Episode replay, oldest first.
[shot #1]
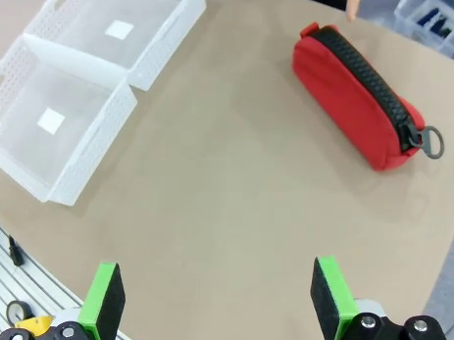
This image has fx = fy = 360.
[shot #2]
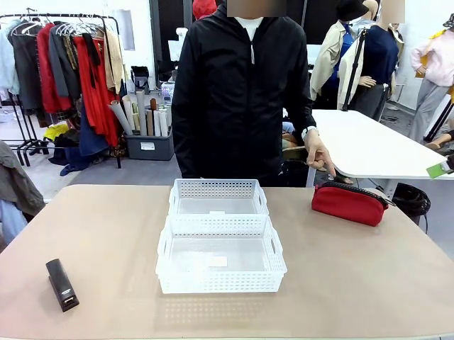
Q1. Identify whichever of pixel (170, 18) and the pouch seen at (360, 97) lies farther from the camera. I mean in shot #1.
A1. pixel (170, 18)

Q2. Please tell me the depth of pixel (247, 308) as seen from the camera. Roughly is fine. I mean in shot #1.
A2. 42 centimeters

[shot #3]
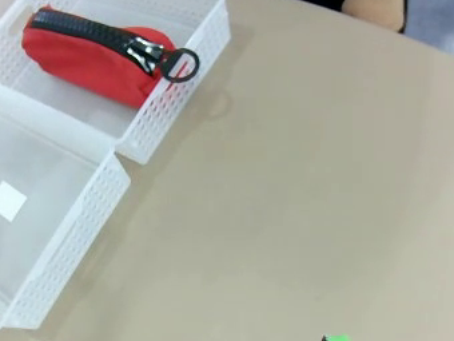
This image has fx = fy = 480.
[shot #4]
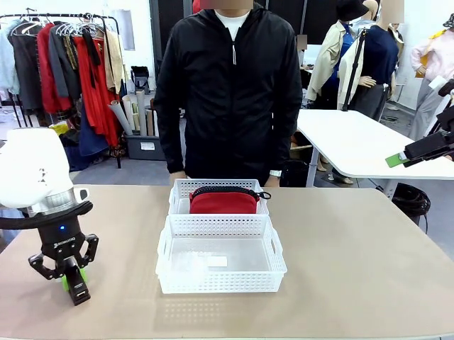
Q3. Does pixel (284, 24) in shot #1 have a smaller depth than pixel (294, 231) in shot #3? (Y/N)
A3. N

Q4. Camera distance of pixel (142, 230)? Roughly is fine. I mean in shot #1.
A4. 47 centimeters

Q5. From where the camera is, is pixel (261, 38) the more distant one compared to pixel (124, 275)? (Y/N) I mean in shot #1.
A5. Y

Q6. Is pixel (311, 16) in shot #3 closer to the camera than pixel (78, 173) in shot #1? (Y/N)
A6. N

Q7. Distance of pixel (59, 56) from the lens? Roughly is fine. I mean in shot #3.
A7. 56 centimeters

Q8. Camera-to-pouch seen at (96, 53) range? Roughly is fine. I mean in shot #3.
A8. 50 centimeters

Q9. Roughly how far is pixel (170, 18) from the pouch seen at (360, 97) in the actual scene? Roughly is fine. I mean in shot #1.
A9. 30 centimeters

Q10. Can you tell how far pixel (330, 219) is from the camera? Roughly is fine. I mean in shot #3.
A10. 46 centimeters

